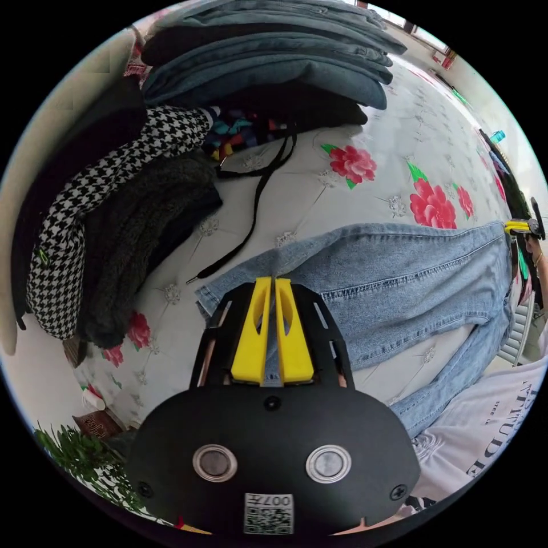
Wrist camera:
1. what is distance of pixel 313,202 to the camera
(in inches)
9.2 inches
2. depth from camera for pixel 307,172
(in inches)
9.2 inches
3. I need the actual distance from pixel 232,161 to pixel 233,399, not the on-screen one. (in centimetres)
32.2 centimetres
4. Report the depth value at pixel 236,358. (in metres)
0.066 metres
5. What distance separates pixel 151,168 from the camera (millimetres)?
135 millimetres
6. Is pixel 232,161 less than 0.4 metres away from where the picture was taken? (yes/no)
yes
